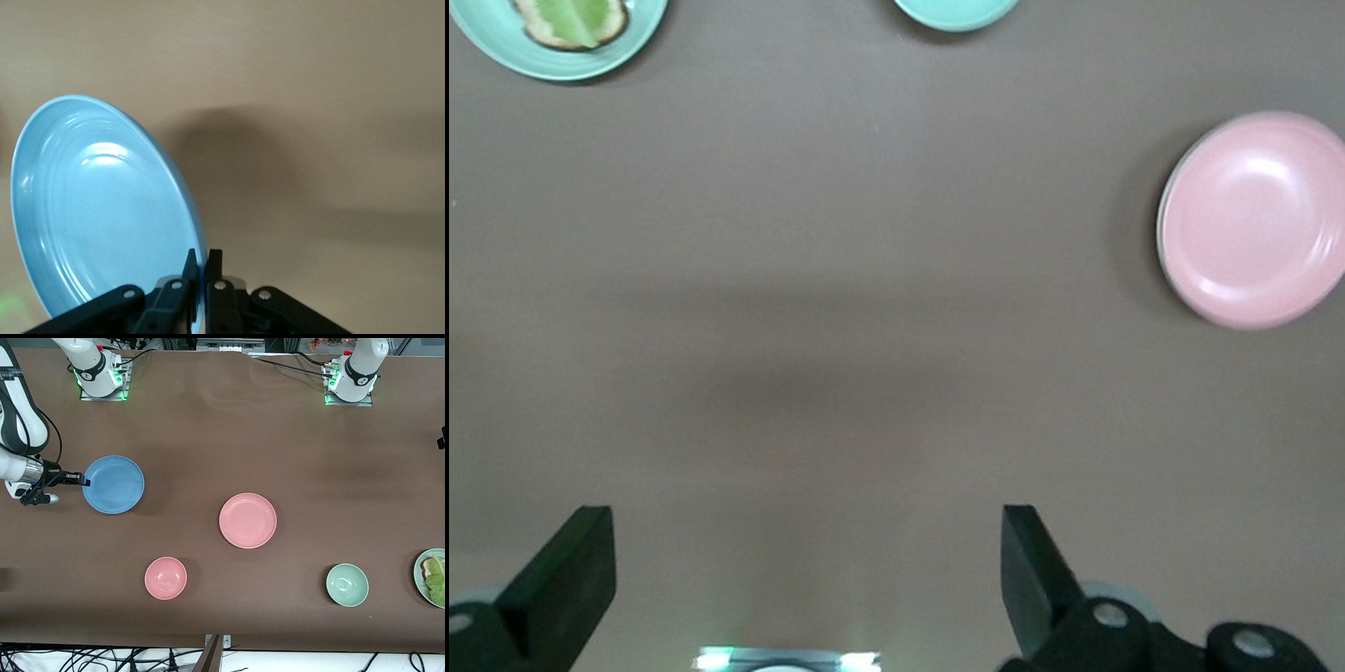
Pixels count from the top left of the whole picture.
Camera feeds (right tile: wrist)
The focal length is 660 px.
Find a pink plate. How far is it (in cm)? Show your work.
Location: (1262, 218)
Endpoints: (1181, 298), (1340, 140)
Span in pixels = √((1340 − 1181)² + (298 − 140)²) = 224 px
True span ≈ 20.3 cm
Distance from the camera = focal length × true span ÷ span in pixels = 660 × 20.3 ÷ 224 = 59.8 cm
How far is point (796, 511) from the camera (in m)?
0.690
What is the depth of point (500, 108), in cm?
60.4
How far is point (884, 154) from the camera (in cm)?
62.1
